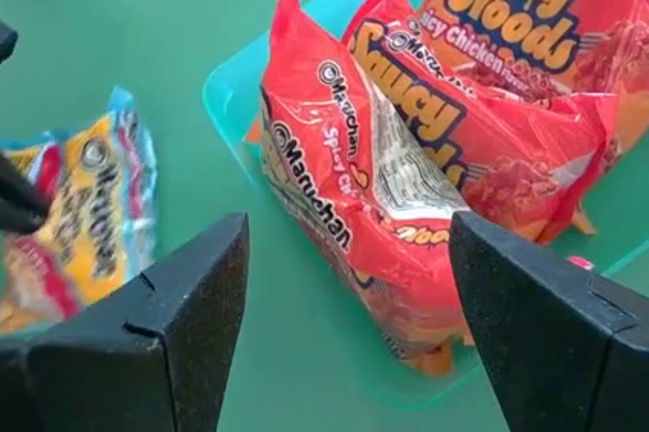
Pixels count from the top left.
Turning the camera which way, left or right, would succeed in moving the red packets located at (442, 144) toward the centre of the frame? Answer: Right
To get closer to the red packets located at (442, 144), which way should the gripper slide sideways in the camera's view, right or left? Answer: Right
